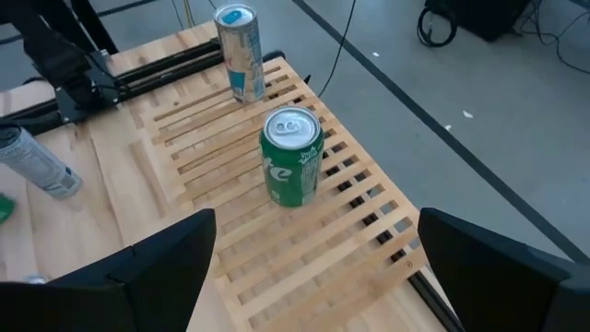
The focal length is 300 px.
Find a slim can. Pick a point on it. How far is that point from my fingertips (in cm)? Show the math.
Where the fingertips would meet: pixel (322, 219), depth ~ 10.9 cm
Slim can: pixel (236, 21), depth ~ 36.5 cm
Ahead = object depth - fingertip depth = 36.5 - 10.9 = 25.6 cm
Right of the fingertips ~ -7.9 cm
Down from the fingertips ~ -19.6 cm
Total distance = sqrt(ahead**2 + right**2 + down**2) = sqrt(25.6**2 + (-7.9)**2 + (-19.6)**2) = 33.2 cm
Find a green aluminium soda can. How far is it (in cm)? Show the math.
Pixel: (291, 135)
Edges: (262, 156), (321, 156)
Apparent span = 321 - 262 = 59 px
Physical span ~ 5.8 cm
Distance = focal length * physical span / apparent span = 300 * 5.8 / 59 = 29.5 cm
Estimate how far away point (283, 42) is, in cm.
212.9
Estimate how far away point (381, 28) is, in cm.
220.3
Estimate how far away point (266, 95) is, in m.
0.48
